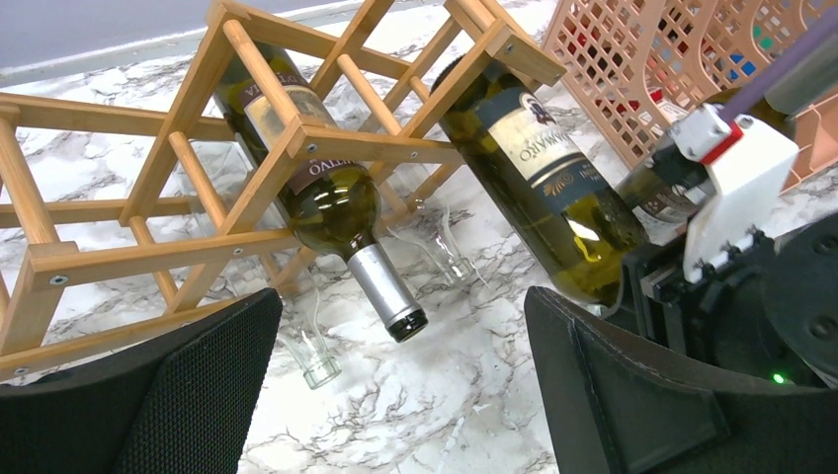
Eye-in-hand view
Of the gripper's right or left sides in the wrist camera view, which one lacks the bottle @ x=574, y=222? Left
With pixel x increasing to the right, is the image centre's x minus the bottle @ x=574, y=222's x-coordinate positive or negative? Negative
